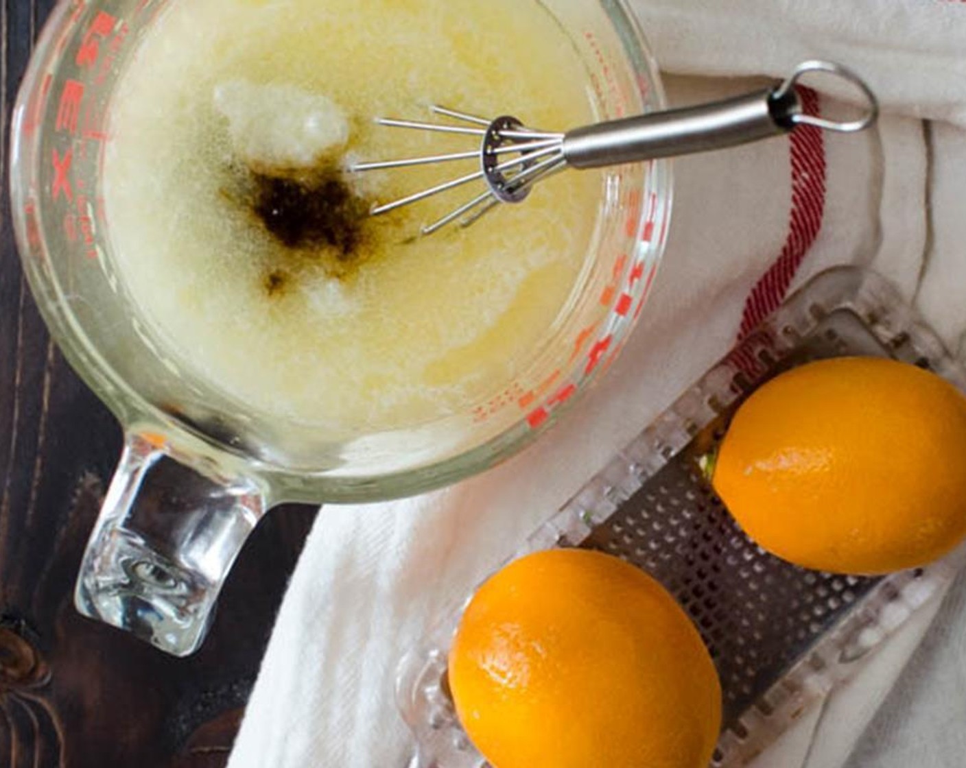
1. Give the depth of the spot at pixel <961, 322> relative to the camera. I need it in cm.
65.2 centimeters
2. Tell me which of the glass cup handle at <163, 546> and the stainless steel whisk at <606, 142> is more distant from the lens.
the glass cup handle
3. Please tell me the depth of the spot at pixel <541, 502> as seen from the camera. I need it in cm.
65.1 centimeters
4. Estimate how far from the lens the spot at pixel <310, 363> is. I need it in cm.
59.5 centimeters
